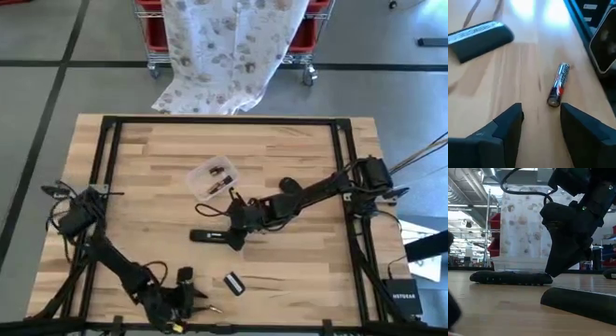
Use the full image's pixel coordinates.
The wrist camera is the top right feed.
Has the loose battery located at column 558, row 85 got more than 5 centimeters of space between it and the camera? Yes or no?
yes
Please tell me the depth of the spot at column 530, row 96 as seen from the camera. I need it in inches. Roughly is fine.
4 inches
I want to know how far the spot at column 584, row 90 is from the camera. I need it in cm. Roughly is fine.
12 centimeters
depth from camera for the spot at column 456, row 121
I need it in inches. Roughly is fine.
4 inches
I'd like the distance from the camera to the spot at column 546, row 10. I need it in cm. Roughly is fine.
20 centimeters
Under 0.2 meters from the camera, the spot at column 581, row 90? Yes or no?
yes
